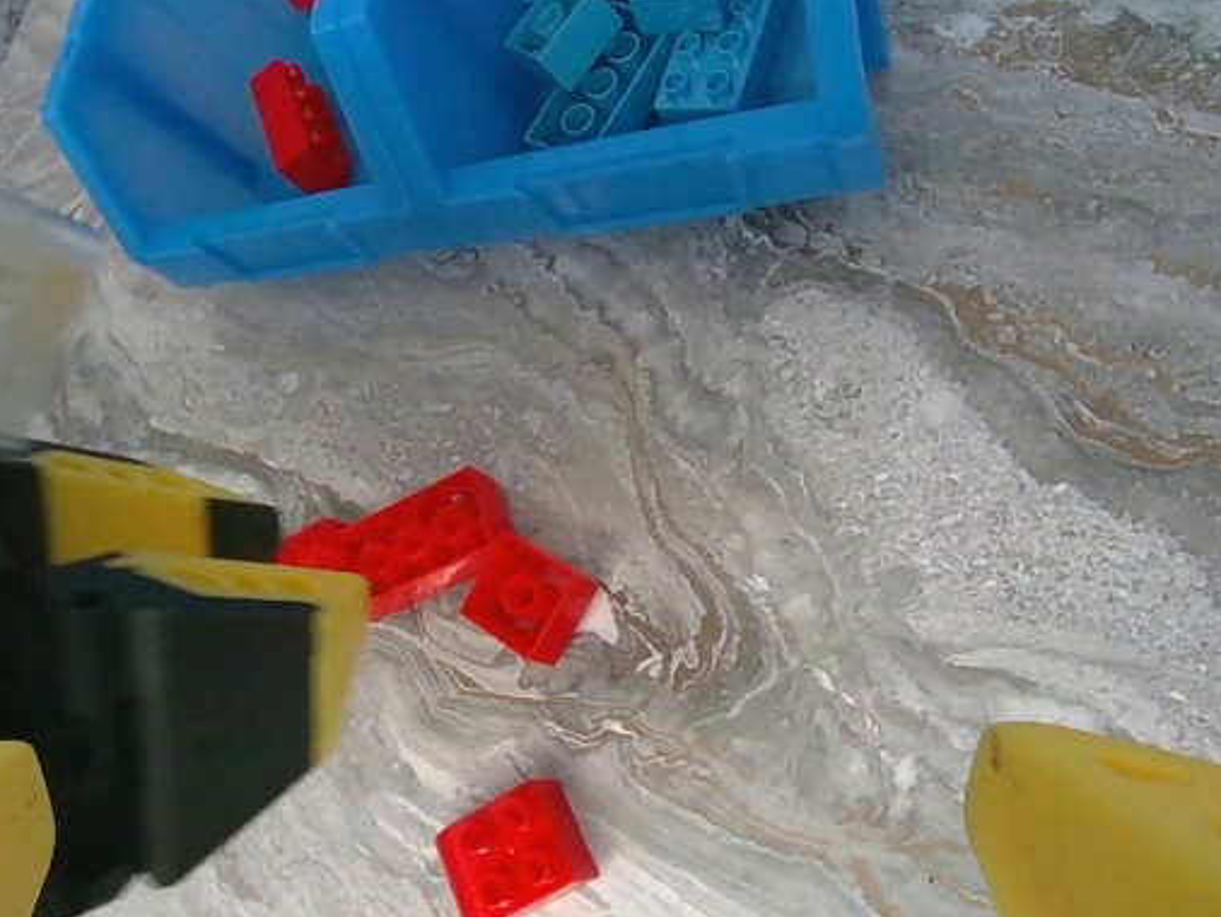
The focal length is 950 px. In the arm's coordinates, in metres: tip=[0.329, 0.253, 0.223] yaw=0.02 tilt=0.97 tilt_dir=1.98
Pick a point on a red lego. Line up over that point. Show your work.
Red lego: at (512, 855)
Where the gripper would land: (875, 816)
Offset right in the picture: about -0.103 m
Offset up in the picture: about -0.008 m
Picture right, in the arm's axes = (cos(yaw), sin(yaw)) = (cos(0.02), sin(0.02)) = (1.000, 0.020)
Picture up, in the arm's axes = (-sin(yaw), cos(yaw)) = (-0.020, 1.000)
Move = offset right * picture right + offset up * picture up = -0.103 * (1.000, 0.020) + (-0.008) * (-0.020, 1.000) = (-0.103, -0.010) m
New position = tip + move = (0.329, 0.253) + (-0.103, -0.010) = (0.226, 0.243) m
Length of the move = sqrt((-0.103)^2 + (-0.010)^2) = 0.103 m
Already lined up (within 0.02 m)? 0.103 >= 0.02, so no
